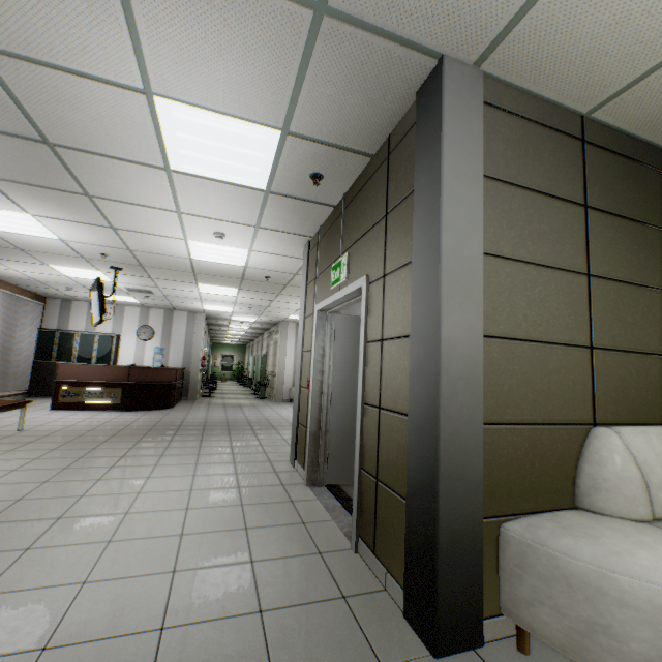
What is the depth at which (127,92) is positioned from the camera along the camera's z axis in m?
2.41

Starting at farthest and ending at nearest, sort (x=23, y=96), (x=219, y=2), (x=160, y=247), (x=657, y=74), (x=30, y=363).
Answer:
1. (x=30, y=363)
2. (x=160, y=247)
3. (x=23, y=96)
4. (x=657, y=74)
5. (x=219, y=2)

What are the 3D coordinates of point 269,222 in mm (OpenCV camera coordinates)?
(-829, -1455, 4457)

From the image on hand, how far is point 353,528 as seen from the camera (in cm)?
257

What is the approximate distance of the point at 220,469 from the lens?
4.36 m

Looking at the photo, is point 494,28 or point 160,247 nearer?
point 494,28

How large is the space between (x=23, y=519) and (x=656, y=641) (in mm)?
4106

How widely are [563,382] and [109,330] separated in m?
13.4

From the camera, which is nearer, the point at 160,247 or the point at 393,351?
the point at 393,351

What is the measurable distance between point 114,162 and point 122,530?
3.36m

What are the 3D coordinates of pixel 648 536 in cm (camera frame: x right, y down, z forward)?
(154, 100, 161)

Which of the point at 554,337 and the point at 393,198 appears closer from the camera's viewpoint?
the point at 554,337

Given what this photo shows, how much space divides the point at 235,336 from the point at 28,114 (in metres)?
20.0

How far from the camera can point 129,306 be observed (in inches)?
471

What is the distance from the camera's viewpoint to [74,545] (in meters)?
2.41

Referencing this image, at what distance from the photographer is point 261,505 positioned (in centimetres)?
329

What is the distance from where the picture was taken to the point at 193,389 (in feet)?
40.6

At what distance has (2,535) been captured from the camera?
8.17 ft

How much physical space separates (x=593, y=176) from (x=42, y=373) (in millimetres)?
13924

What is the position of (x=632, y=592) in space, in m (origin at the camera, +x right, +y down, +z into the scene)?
(1.25, 1.08, 1.37)

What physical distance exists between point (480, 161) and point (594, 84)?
3.24 ft

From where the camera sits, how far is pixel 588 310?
88.0 inches

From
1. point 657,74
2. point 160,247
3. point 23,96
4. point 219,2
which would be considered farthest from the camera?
point 160,247
